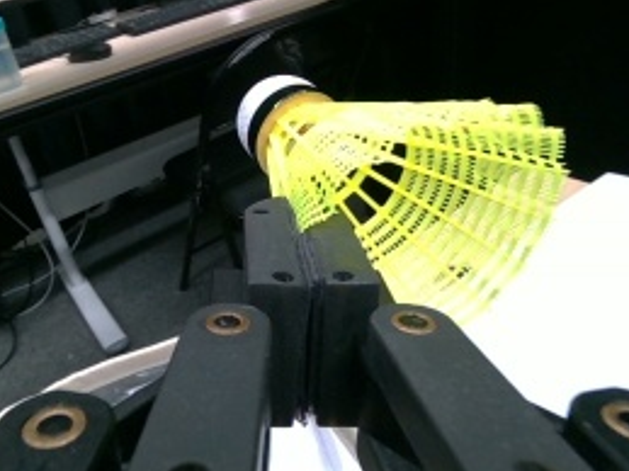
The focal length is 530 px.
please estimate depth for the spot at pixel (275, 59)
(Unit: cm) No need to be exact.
104cm
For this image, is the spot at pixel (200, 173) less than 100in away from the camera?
yes
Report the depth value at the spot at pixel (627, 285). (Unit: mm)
493mm
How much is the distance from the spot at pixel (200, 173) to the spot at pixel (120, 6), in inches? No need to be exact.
43in
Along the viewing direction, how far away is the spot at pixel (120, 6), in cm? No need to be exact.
184cm
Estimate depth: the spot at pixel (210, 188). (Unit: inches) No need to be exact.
47in
